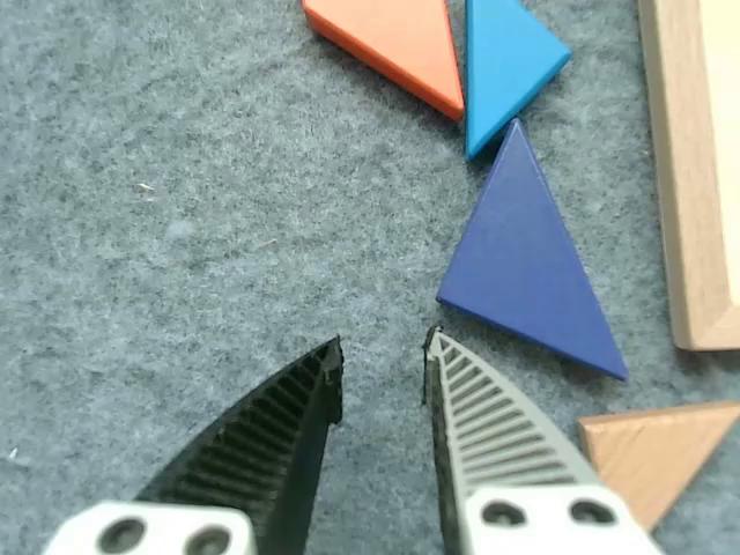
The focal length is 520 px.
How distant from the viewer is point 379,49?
12.8 cm

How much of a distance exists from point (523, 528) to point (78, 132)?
5.90 inches

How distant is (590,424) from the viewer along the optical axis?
121 mm

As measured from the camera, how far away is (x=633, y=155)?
130mm

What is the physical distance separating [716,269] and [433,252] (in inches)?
2.53

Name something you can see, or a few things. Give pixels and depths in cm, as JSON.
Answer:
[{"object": "tan triangle", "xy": [653, 452], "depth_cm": 11.6}]

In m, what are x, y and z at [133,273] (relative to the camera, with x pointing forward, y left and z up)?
(0.144, 0.065, 0.001)

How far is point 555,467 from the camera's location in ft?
0.258

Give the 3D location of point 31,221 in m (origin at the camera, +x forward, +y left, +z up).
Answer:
(0.149, 0.096, 0.016)

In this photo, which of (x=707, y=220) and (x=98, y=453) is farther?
(x=98, y=453)

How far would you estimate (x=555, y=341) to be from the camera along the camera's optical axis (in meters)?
0.120

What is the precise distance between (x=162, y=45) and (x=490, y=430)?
0.438 ft

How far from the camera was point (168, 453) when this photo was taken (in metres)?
0.141

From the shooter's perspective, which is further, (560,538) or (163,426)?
(163,426)

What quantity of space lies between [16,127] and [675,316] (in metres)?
0.184

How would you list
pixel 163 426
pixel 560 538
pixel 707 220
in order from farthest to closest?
pixel 163 426, pixel 707 220, pixel 560 538

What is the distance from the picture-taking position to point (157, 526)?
7.0 cm

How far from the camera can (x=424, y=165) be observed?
13.6cm
